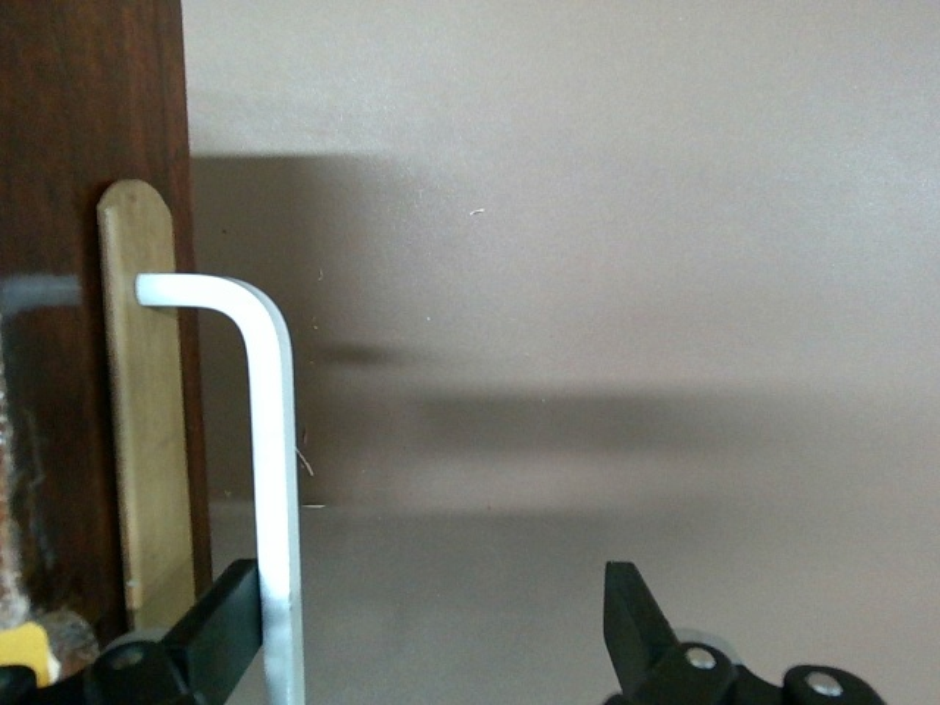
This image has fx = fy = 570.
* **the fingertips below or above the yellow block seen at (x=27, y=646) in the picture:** above
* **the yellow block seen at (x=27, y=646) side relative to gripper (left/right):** left
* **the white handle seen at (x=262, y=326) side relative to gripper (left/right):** left
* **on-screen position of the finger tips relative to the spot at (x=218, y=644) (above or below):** above
